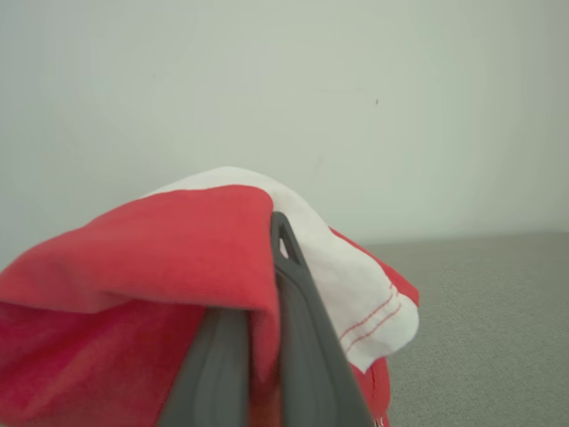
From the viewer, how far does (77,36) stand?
0.32 metres

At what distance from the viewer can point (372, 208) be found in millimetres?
565

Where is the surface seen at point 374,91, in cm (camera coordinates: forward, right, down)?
(44.6, 13.2, -17.9)

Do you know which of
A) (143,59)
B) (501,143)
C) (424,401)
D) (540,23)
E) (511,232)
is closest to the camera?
(424,401)

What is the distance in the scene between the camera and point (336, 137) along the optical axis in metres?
0.47

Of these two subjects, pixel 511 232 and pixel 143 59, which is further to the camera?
pixel 511 232

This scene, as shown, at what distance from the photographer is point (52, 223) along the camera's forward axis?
1.460ft

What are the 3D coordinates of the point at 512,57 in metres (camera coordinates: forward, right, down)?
(0.463, 0.341, -0.233)

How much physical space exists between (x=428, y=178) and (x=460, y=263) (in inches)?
6.05

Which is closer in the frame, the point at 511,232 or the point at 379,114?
the point at 379,114

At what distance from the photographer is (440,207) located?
1.952 feet

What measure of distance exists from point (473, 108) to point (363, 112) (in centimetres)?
18.7

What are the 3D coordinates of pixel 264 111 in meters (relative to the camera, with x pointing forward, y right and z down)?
(0.425, -0.029, -0.149)

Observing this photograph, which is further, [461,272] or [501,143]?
[501,143]

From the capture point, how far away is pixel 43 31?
313 mm

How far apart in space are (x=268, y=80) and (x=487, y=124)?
14.85 inches

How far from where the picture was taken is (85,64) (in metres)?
0.34

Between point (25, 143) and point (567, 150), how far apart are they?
3.024 ft

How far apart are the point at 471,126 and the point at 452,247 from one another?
20.6cm

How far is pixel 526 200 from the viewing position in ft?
2.08

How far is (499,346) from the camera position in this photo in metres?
0.36

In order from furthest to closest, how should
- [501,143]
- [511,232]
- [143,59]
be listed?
[511,232], [501,143], [143,59]

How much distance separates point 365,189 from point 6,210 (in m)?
0.60
